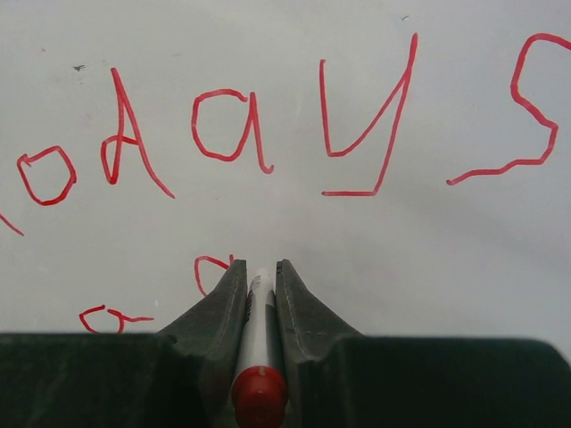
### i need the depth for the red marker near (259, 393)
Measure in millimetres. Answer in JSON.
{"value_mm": 68}

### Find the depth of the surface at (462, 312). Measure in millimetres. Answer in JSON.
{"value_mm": 223}

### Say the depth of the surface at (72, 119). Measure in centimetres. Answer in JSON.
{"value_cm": 19}

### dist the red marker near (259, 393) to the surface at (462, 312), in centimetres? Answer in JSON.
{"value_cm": 19}

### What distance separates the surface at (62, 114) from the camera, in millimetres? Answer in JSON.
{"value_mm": 185}

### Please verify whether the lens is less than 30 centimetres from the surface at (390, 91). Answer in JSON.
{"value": true}

